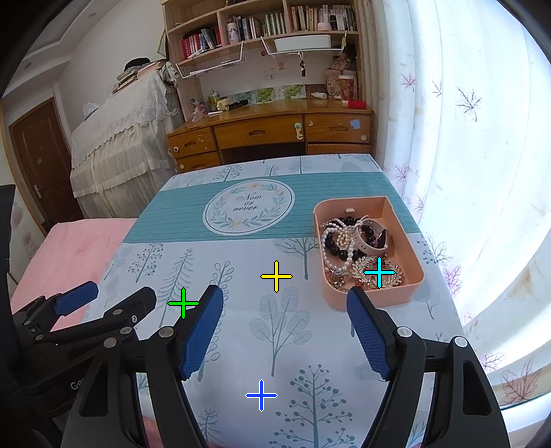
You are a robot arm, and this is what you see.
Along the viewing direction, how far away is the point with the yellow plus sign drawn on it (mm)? 305 mm
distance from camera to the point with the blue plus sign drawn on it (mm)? 184 mm
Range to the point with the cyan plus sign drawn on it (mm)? 279 mm
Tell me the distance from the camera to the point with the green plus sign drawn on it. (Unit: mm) 285 mm
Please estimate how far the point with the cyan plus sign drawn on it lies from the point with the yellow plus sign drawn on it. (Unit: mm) 151 mm
